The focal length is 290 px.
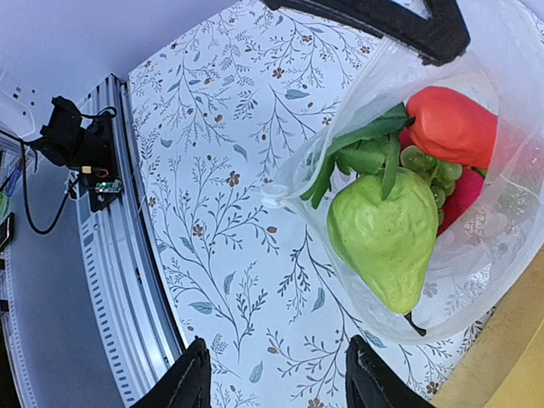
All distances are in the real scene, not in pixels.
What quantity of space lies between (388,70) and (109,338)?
17.93 inches

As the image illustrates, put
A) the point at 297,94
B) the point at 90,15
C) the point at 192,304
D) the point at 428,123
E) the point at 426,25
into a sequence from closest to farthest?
the point at 426,25
the point at 428,123
the point at 192,304
the point at 297,94
the point at 90,15

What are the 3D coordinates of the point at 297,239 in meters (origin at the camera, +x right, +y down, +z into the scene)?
(0.025, 0.039, 0.306)

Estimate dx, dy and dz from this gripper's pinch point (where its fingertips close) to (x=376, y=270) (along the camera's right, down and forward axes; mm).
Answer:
(58, -13, 63)

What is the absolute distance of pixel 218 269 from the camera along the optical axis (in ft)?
1.069

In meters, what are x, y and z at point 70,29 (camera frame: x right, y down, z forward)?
(-0.391, -0.334, 0.394)

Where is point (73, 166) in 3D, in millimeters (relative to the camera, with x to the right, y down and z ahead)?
(-312, -56, 377)

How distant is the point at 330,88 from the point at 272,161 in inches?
4.73

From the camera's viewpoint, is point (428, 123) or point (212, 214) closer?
point (428, 123)

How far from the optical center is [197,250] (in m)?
0.340

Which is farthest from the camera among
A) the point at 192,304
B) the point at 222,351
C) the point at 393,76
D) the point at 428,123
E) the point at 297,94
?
the point at 297,94

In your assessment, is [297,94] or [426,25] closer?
[426,25]

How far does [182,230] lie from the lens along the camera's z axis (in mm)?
355

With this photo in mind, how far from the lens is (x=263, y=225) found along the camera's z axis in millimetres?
323

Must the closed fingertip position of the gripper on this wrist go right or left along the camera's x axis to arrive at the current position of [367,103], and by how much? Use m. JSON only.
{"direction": "right", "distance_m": 0.037}

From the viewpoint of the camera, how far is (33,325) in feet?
1.370

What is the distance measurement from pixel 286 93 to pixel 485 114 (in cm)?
26.7

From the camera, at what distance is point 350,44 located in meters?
0.354

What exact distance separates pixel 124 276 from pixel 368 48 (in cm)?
46.5

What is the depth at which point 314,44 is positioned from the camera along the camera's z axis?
373 mm

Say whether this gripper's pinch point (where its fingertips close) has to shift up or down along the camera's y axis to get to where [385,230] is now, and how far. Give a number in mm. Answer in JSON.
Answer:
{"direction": "up", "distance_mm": 37}

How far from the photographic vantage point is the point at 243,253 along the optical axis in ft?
1.053

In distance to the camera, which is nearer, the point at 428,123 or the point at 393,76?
the point at 393,76

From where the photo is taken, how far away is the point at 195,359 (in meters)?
0.077

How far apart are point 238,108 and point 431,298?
0.331 metres

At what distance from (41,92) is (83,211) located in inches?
12.84

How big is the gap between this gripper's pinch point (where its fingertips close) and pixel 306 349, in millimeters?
206
